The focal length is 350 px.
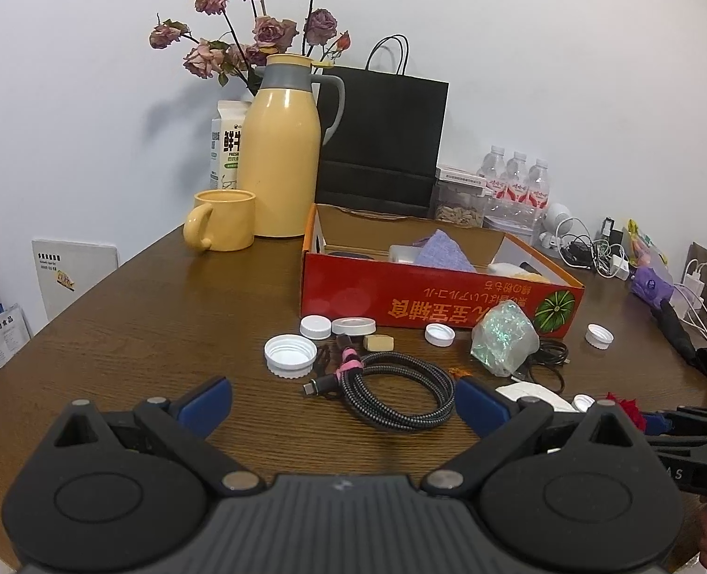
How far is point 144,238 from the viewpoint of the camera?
836 millimetres

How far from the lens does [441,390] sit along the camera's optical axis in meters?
0.263

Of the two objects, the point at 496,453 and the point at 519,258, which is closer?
the point at 496,453

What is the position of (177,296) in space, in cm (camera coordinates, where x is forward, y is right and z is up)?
(35.3, -19.5, -1.0)

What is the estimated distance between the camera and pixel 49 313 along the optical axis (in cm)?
92.2

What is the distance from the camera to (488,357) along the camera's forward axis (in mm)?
285

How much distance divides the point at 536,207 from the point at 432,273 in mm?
593

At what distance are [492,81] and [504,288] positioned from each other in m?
0.619

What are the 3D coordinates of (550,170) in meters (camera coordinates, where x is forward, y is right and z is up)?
(0.761, 0.507, 0.299)

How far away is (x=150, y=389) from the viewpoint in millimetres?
221

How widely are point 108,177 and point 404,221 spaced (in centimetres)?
81.6

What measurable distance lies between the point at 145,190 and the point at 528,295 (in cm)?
89.6

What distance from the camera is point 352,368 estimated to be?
0.251m

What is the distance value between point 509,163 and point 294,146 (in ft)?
1.737

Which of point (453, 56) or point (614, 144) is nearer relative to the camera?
point (453, 56)

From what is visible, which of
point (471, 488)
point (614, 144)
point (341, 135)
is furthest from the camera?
point (614, 144)

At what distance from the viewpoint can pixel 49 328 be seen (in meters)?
0.250

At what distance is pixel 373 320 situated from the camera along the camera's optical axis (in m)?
0.347

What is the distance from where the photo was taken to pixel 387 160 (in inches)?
26.04

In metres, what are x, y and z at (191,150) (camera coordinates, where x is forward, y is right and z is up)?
(0.746, -0.396, 0.338)

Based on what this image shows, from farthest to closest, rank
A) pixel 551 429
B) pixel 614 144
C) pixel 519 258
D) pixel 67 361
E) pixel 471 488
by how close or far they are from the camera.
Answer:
pixel 614 144
pixel 519 258
pixel 67 361
pixel 551 429
pixel 471 488

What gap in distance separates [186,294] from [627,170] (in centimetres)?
111.2

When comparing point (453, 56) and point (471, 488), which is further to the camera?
point (453, 56)
